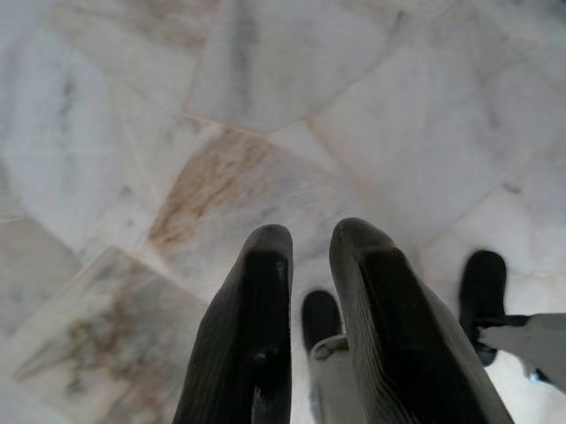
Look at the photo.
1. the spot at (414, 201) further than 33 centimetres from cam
Yes
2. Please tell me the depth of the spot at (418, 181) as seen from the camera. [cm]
66.3
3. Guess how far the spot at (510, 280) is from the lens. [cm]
63.9
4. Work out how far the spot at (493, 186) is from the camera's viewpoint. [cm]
65.1
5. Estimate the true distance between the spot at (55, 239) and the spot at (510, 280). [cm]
87.1
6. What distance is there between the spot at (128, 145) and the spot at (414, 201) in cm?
56.7
